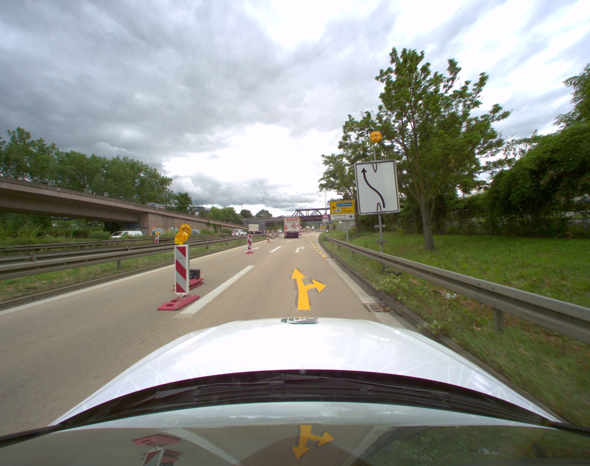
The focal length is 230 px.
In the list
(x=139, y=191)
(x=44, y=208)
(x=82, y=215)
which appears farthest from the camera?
(x=139, y=191)

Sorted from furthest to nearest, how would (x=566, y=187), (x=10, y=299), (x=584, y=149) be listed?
1. (x=566, y=187)
2. (x=584, y=149)
3. (x=10, y=299)

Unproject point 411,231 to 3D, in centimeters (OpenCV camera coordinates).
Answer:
(1161, -15, 2262)

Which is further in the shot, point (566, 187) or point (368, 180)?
point (566, 187)

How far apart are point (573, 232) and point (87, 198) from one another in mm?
45440

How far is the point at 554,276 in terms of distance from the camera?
5056mm

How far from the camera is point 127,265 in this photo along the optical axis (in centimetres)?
936

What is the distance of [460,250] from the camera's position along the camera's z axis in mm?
9353

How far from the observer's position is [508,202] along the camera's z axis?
35.7 ft

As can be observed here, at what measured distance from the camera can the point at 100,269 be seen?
8597mm

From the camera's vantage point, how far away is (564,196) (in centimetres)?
886

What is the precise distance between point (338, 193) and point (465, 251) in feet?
63.3

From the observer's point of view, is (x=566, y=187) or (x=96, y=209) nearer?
(x=566, y=187)

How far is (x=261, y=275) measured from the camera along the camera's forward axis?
7.87 m

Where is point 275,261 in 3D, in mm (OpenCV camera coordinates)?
(-971, 1418, 11470)

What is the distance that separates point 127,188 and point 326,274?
59.3m

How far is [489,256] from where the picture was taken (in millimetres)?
7413

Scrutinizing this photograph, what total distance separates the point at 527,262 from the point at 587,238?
209 inches

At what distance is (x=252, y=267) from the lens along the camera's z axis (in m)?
9.81

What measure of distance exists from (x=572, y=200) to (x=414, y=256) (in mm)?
6377

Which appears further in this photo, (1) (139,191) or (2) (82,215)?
(1) (139,191)

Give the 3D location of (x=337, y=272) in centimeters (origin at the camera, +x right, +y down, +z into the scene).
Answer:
(157, 142, 837)

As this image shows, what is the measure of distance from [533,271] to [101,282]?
11.9m
